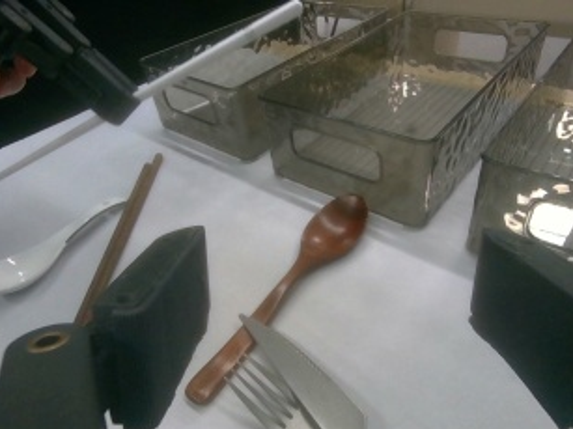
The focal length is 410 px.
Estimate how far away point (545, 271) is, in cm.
7.7
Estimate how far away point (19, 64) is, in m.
0.237
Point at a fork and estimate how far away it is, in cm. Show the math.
Location: (273, 403)
Edges: (263, 423), (292, 394)
Apparent size = √((292 - 263)² + (423 - 394)²) = 41 px
Actual size ≈ 2.0 cm
Distance = focal length · actual size / apparent size = 410 · 2.0 / 41 = 20.0 cm
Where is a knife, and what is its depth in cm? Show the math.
Location: (335, 415)
Edges: (293, 390), (319, 369)
Apparent size = √((319 - 293)² + (390 - 369)²) = 33 px
Actual size ≈ 1.7 cm
Distance = focal length · actual size / apparent size = 410 · 1.7 / 33 = 21.1 cm
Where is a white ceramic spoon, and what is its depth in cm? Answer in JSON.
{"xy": [8, 275], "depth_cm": 31.2}
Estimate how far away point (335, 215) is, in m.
0.298
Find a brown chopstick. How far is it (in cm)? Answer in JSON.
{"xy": [112, 252], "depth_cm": 31.7}
